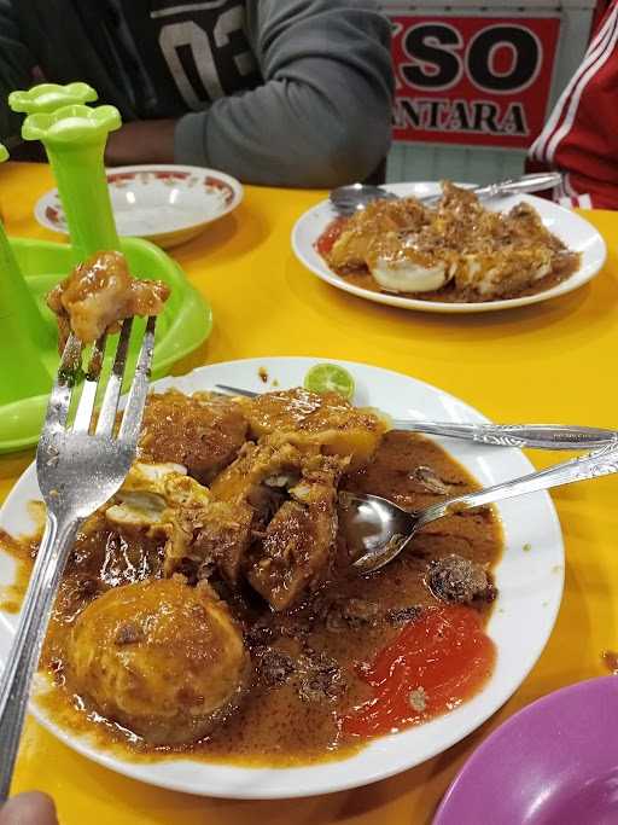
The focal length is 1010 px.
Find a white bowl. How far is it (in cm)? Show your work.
Position in the image: (157, 201)
Edges: (34, 213), (242, 196)
Span in the image = √((242 - 34)² + (213 - 196)²) = 209 px
True span ≈ 17.4 cm
Depth = focal length · true span / span in the image = 1010 · 17.4 / 209 = 84.1 cm
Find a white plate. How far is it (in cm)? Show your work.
Position in the image: (546, 209)
Edges: (295, 253), (606, 250)
Span in the image = √((606 - 295)² + (253 - 250)²) = 311 px
True span ≈ 23.2 cm
Depth = focal length · true span / span in the image = 1010 · 23.2 / 311 = 75.3 cm
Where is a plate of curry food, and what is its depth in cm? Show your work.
Position in the image: (452, 249)
Edges: (292, 244), (606, 251)
Span in the image = √((606 - 292)² + (251 - 244)²) = 314 px
True span ≈ 22.5 cm
Depth = focal length · true span / span in the image = 1010 · 22.5 / 314 = 72.4 cm
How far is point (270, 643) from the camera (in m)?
0.49
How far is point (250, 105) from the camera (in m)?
0.94
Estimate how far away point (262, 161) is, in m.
0.93
